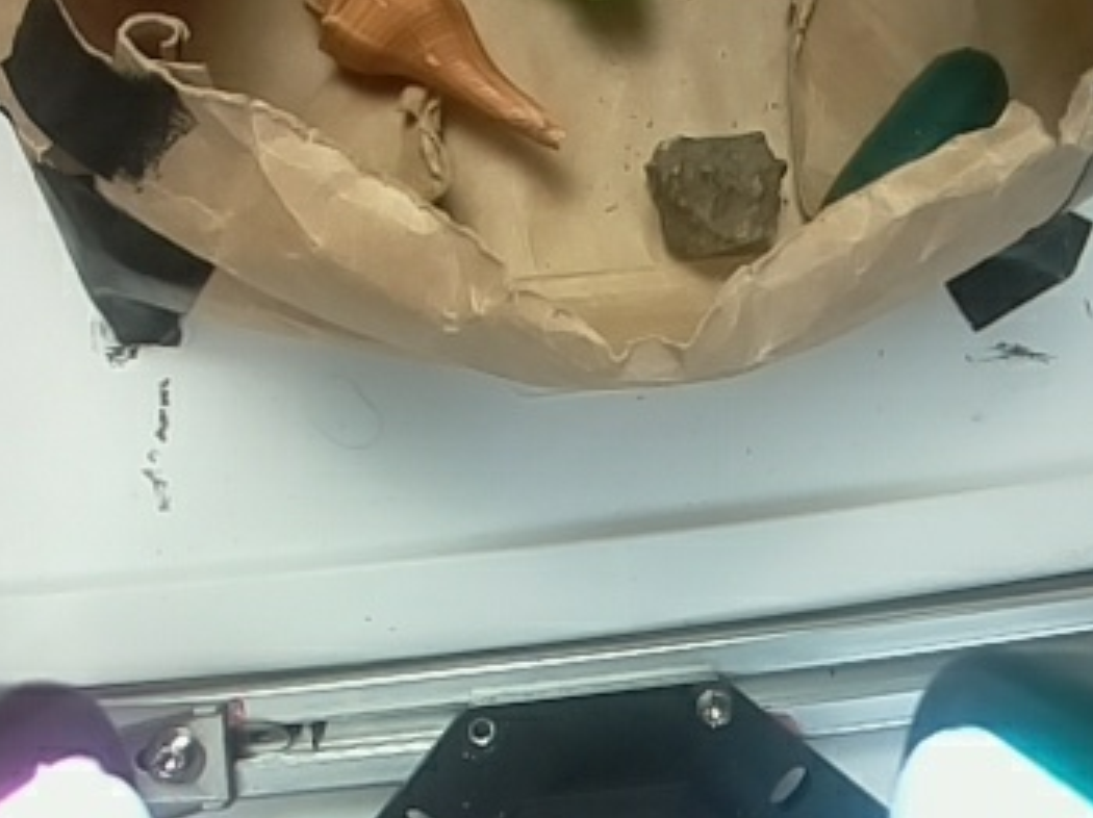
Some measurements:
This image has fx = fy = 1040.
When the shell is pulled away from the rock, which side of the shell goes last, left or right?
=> right
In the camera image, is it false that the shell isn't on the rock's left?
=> yes
